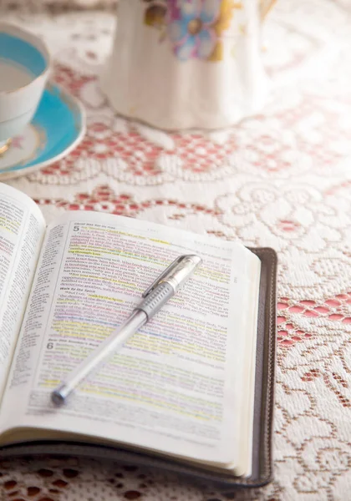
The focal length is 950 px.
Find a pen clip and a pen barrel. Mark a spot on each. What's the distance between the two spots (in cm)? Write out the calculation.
Pen clip: at (163, 275), depth ≈ 60.9 cm
Pen barrel: at (99, 356), depth ≈ 55.6 cm
Offset in the image plane ≈ 5.9 cm
Depth offset = 60.9 - 55.6 = 5.3 cm
Total distance = √(offset in the image plane² + depth offset²) = √(5.9² + 5.3²) = 7.9 cm
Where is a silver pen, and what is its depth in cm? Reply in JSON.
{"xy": [133, 321], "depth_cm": 57.8}
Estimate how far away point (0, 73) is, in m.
0.754
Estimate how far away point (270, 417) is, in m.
0.563
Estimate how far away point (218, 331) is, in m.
0.592
